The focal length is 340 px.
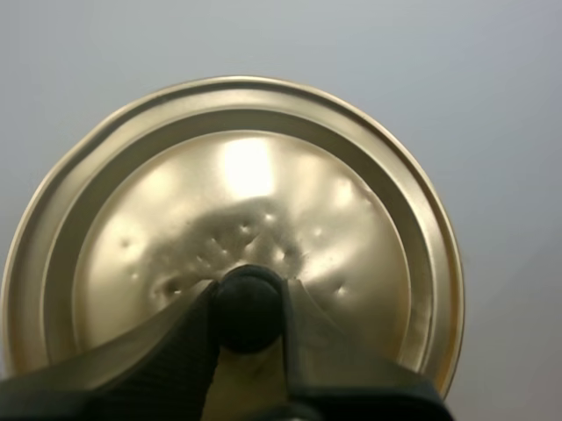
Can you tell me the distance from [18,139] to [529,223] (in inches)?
20.07

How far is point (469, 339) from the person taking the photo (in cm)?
40.4

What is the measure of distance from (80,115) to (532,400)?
620mm

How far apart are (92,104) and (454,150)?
0.338 meters

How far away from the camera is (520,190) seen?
0.374 metres

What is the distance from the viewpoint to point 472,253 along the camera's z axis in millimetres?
377

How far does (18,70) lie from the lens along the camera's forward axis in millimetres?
264

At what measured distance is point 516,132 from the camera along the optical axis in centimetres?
35.9

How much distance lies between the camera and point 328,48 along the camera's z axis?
306 millimetres

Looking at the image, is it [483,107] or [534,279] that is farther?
[534,279]

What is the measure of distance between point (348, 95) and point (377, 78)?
33 millimetres

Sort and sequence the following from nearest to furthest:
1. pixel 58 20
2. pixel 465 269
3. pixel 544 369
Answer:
pixel 58 20 → pixel 465 269 → pixel 544 369

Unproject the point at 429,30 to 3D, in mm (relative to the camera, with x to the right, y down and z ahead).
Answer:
(136, -171, 322)

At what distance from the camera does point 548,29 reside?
1.144ft

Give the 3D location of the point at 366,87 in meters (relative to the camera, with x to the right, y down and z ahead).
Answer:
(0.074, -0.114, 0.318)

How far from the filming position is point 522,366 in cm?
43.3

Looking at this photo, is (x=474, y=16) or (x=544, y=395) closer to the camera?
(x=474, y=16)
